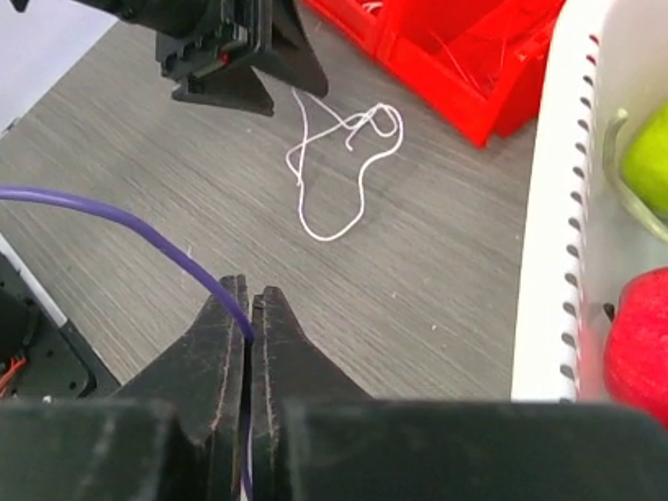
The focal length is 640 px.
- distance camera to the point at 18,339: 47 cm.
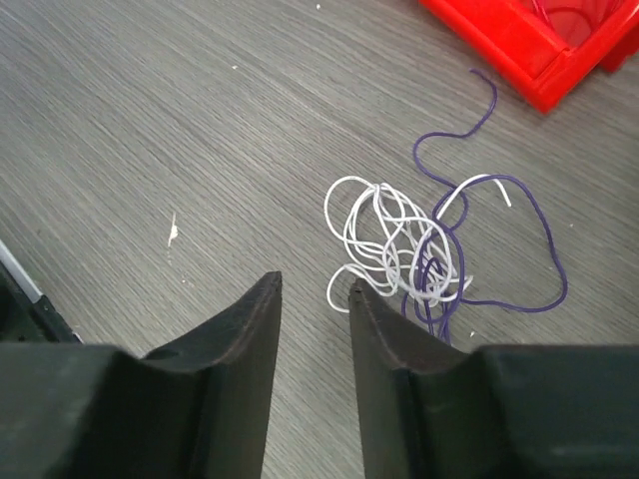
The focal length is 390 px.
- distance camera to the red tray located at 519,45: 19 cm.
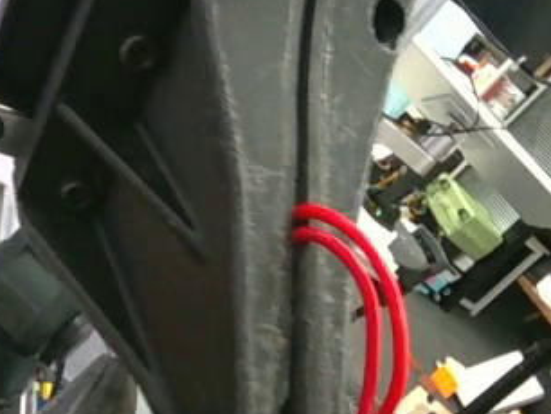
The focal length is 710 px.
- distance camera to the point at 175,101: 12 cm.
